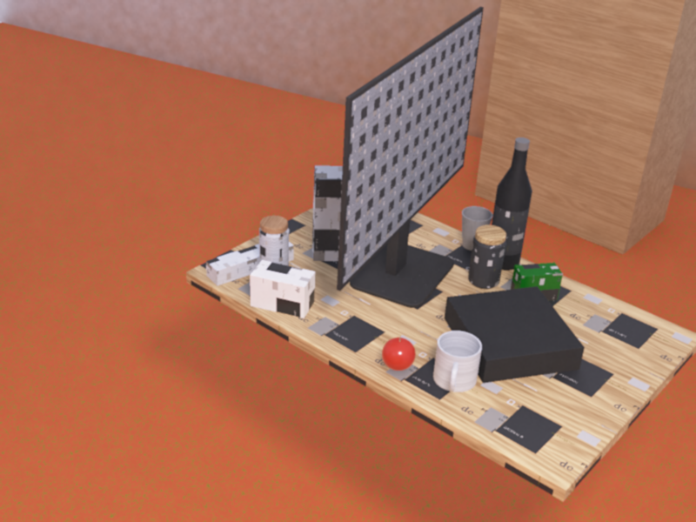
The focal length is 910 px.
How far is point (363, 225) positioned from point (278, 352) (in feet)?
5.15

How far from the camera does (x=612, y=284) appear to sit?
144.29 inches

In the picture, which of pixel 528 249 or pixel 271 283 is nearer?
pixel 271 283

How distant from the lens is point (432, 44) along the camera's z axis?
175.3 cm

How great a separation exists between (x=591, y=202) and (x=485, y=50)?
3.719 ft

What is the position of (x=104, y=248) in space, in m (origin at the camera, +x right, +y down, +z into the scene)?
(-0.997, -0.052, 3.722)

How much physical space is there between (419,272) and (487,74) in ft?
9.43

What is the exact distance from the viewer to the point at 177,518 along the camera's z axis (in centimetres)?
254.3

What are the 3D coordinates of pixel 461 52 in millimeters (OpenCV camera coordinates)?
(239, -439, 1913)

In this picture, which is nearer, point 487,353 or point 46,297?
point 487,353

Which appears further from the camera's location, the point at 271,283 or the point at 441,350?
the point at 271,283

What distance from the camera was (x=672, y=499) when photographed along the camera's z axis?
2688mm

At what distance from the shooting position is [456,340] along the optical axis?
5.602 feet

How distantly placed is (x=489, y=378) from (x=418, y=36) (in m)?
3.33

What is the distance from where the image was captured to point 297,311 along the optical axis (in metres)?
1.84

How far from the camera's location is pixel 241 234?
3.87 meters

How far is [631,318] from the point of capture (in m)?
1.90
